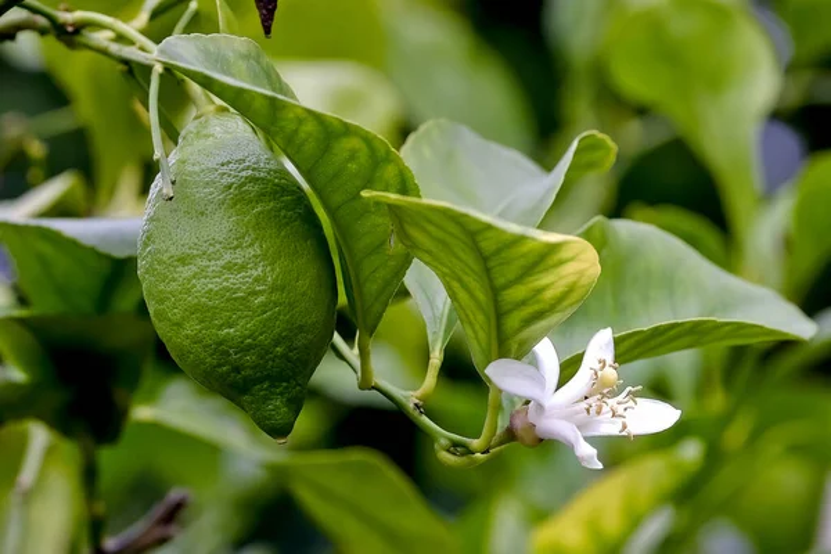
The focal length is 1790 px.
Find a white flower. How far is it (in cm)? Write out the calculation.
Pixel: (581, 398)
Edges: (486, 369), (671, 425)
Apparent size = sqrt((671 - 486)**2 + (425 - 369)**2) = 193 px
Real size ~ 4.6 cm
Distance = focal length * real size / apparent size = 1790 * 4.6 / 193 = 42.7 cm
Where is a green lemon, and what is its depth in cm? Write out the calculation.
Pixel: (238, 272)
Edges: (202, 117), (277, 438)
Apparent size = sqrt((277 - 202)**2 + (438 - 117)**2) = 330 px
Real size ~ 7.7 cm
Distance = focal length * real size / apparent size = 1790 * 7.7 / 330 = 41.8 cm
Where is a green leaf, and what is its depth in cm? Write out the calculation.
Pixel: (315, 159)
Edges: (198, 35), (403, 276)
Apparent size = sqrt((403 - 198)**2 + (276 - 35)**2) = 316 px
Real size ~ 7.3 cm
Distance = focal length * real size / apparent size = 1790 * 7.3 / 316 = 41.4 cm
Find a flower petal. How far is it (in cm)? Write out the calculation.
Pixel: (635, 420)
Edges: (581, 430), (680, 412)
Apparent size = sqrt((680 - 581)**2 + (430 - 412)**2) = 101 px
Real size ~ 2.4 cm
Distance = focal length * real size / apparent size = 1790 * 2.4 / 101 = 42.5 cm
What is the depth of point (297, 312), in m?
0.418
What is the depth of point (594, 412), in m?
0.425
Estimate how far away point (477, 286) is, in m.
0.416
